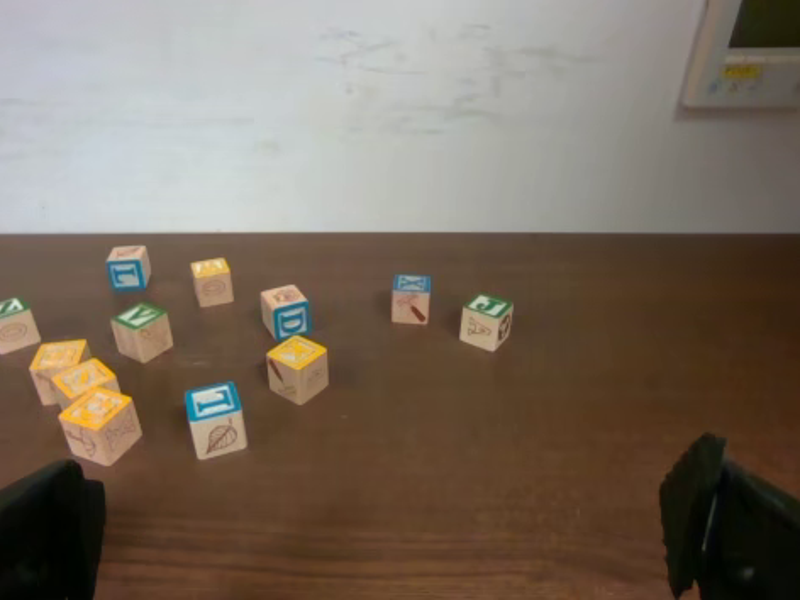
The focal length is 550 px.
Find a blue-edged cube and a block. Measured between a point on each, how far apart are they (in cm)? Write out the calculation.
Blue-edged cube: pixel (127, 261), depth ≈ 49.7 cm
Block: pixel (214, 404), depth ≈ 32.7 cm
Difference in the image plane ≈ 15.5 cm
Depth difference = 49.7 − 32.7 = 17.0 cm
Straight-line distance = √(difference in the image plane² + depth difference²) = √(15.5² + 17.0²) = 23.0 cm
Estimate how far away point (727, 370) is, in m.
0.40
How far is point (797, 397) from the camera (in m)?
0.38
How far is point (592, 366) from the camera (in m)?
0.41
